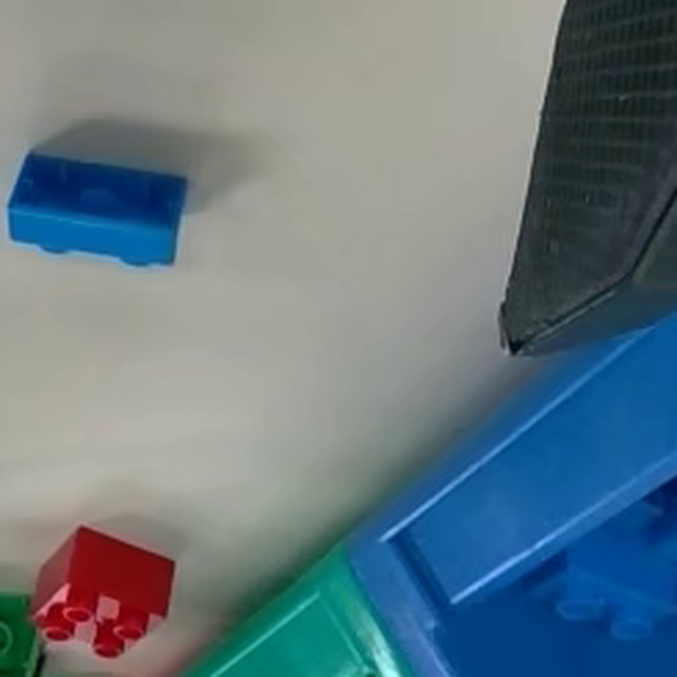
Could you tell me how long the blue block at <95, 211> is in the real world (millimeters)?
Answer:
32 mm
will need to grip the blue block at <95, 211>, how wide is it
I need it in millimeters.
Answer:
18 mm
